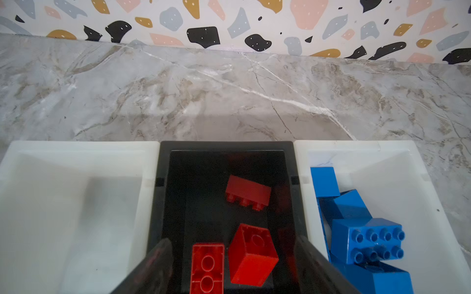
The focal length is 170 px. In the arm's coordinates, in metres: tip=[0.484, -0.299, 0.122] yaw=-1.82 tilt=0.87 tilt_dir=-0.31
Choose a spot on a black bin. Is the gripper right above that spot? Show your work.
Black bin: pixel (227, 145)
Spot straight below the gripper: (224, 240)
Gap right in the picture ≈ -0.001 m
Gap up in the picture ≈ 0.074 m
Picture right, in the arm's axes = (cos(yaw), sin(yaw)) = (cos(-1.82), sin(-1.82)) = (-0.247, -0.969)
Picture up, in the arm's axes = (-sin(yaw), cos(yaw)) = (0.969, -0.247)
Move = gap right × picture right + gap up × picture up = -0.001 × (-0.247, -0.969) + 0.074 × (0.969, -0.247) = (0.072, -0.017) m
New position = tip + move = (0.484, -0.299) + (0.072, -0.017) = (0.556, -0.316) m
Distance to move = √(0.072² + (-0.017)²) = 0.074 m
Lined up (within 0.02 m)? 0.074 ≥ 0.02, so no
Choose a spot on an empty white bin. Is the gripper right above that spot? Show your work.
Empty white bin: pixel (76, 146)
Spot straight below the gripper: (224, 240)
Gap right in the picture ≈ -0.129 m
Gap up in the picture ≈ 0.071 m
Picture right, in the arm's axes = (cos(yaw), sin(yaw)) = (cos(-1.82), sin(-1.82)) = (-0.247, -0.969)
Picture up, in the arm's axes = (-sin(yaw), cos(yaw)) = (0.969, -0.247)
Move = gap right × picture right + gap up × picture up = -0.129 × (-0.247, -0.969) + 0.071 × (0.969, -0.247) = (0.101, 0.107) m
New position = tip + move = (0.484, -0.299) + (0.101, 0.107) = (0.585, -0.192) m
Distance to move = √(0.101² + 0.107²) = 0.147 m
Lined up (within 0.02 m)? 0.147 ≥ 0.02, so no
